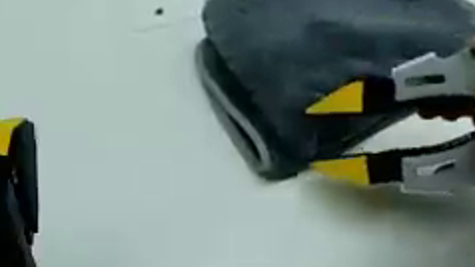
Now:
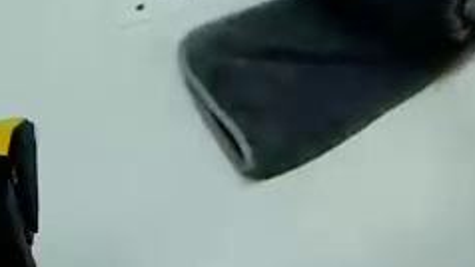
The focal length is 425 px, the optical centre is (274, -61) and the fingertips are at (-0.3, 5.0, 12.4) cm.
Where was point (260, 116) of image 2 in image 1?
[277, 119]
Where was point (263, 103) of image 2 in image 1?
[280, 106]
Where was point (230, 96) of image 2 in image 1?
[247, 99]
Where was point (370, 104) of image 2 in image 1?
[383, 109]
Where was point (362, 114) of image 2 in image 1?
[375, 118]
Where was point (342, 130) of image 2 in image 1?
[356, 133]
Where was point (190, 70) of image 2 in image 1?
[207, 73]
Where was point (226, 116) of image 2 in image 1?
[244, 118]
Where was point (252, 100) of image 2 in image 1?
[269, 103]
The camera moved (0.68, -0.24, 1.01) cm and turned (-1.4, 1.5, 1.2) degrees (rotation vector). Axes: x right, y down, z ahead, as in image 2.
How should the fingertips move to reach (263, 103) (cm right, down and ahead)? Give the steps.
In image 1: (280, 106)
Lens distortion: small
Corrected for the turn = (280, 106) rotated by (1.4, -1.5, -1.2) degrees = (272, 94)
Parallax in x = 272 - 263 = 9 px, too small to triangulate
Estimated depth: about 31.9 cm
Right of the camera: about -0.8 cm
Down from the camera: about 13.0 cm
Offset = (right, down, depth) - fingertips = (-0.8, 13.0, 31.9) - (-0.3, 5.0, 12.4) = (-0.5, 8.0, 19.5) cm
Would the fingertips close on that exact spot? no
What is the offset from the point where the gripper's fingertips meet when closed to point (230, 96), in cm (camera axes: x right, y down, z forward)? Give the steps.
In image 1: (247, 99)
Lens distortion: small
Corrected for the turn = (247, 99) rotated by (1.4, -1.5, -1.2) degrees = (239, 88)
Parallax in x = 239 - 230 = 9 px, too small to triangulate
Estimated depth: about 32.2 cm
Right of the camera: about -3.5 cm
Down from the camera: about 12.6 cm
Offset = (right, down, depth) - fingertips = (-3.5, 12.6, 32.2) - (-0.3, 5.0, 12.4) = (-3.2, 7.6, 19.8) cm
Would the fingertips close on that exact spot? no
